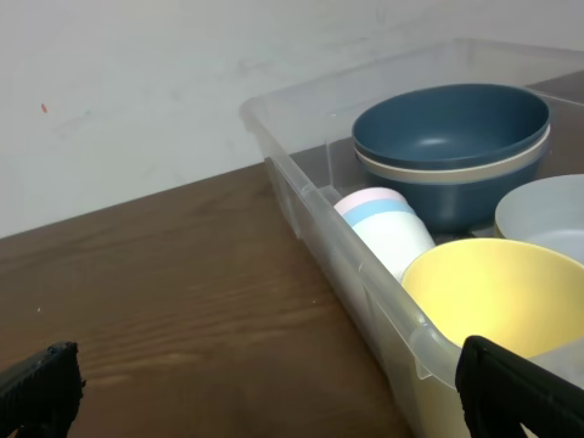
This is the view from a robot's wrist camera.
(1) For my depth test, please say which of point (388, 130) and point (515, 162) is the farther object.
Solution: point (388, 130)
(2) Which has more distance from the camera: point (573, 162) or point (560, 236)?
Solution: point (573, 162)
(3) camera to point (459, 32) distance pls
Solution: 0.599 m
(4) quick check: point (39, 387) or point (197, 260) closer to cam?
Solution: point (39, 387)
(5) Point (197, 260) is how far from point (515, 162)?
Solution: 0.313 m
